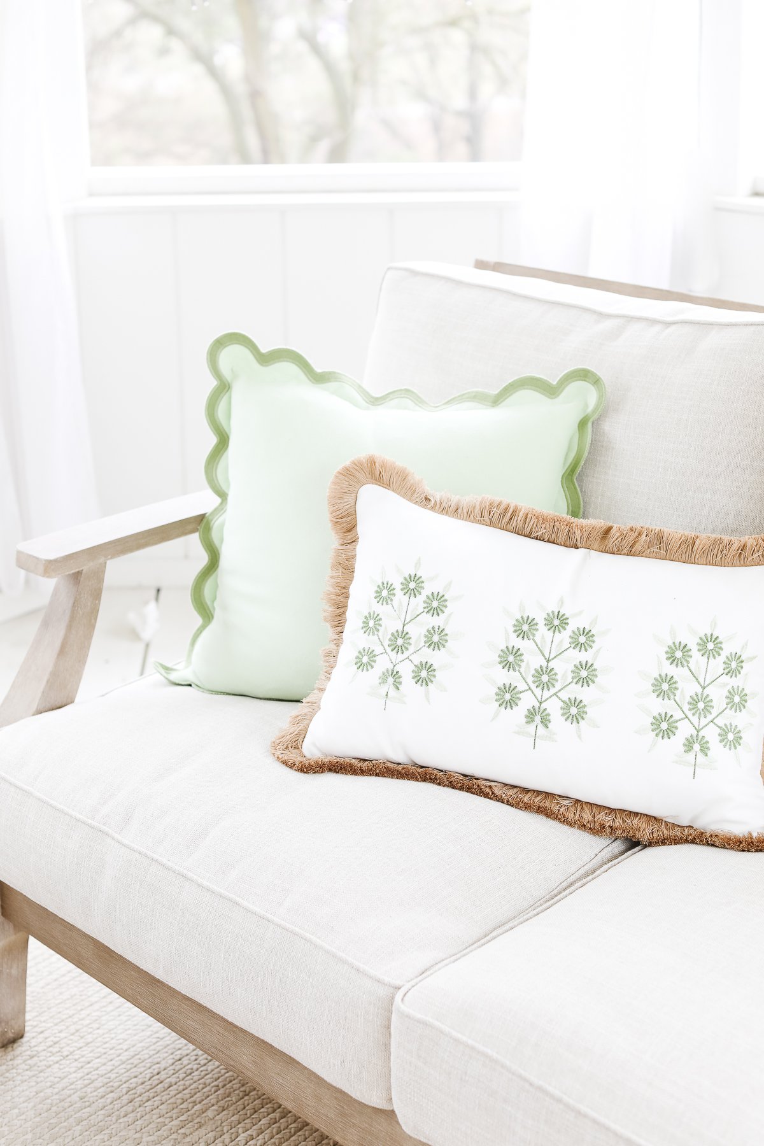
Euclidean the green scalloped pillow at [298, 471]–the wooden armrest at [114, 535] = 0.26 metres.
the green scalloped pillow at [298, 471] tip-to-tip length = 0.64 metres.
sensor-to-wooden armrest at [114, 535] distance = 2.30 metres.
